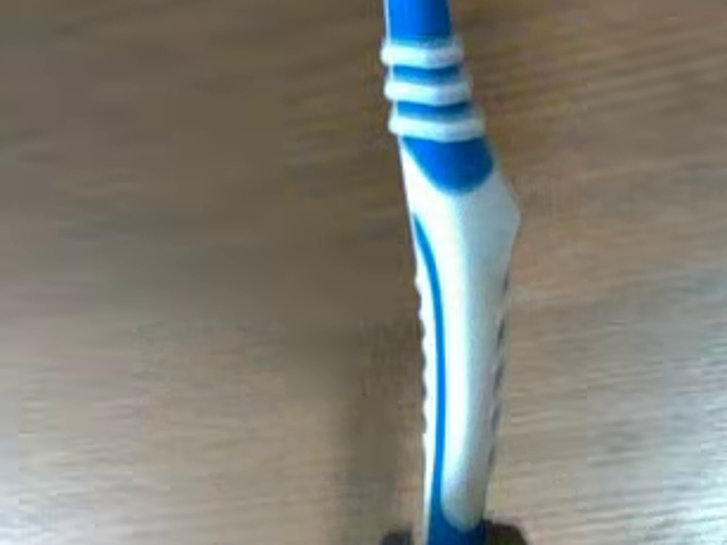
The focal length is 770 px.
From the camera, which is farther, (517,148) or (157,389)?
(157,389)

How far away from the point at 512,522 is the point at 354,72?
75mm

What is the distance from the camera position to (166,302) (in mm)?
127

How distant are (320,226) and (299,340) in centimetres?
1.9

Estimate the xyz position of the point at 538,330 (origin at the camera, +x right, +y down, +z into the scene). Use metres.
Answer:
(0.027, 0.009, 0.115)

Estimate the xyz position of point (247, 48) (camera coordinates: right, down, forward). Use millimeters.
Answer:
(-17, -33, 115)

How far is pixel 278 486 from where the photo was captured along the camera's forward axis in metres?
0.13

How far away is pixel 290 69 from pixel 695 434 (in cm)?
8.2

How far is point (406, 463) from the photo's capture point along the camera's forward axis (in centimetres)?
12.5

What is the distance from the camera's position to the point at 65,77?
0.12 metres

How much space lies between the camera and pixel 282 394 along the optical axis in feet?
0.41

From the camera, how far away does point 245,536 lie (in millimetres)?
135

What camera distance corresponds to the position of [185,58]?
11.7cm

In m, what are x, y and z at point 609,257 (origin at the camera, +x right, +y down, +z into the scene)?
(0.036, -0.002, 0.110)

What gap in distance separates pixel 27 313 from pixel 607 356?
95mm

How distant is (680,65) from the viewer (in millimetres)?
102

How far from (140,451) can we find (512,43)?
91 millimetres

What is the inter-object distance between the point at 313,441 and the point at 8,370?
0.179ft

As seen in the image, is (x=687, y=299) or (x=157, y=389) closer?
(x=687, y=299)

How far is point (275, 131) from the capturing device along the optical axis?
0.382 ft
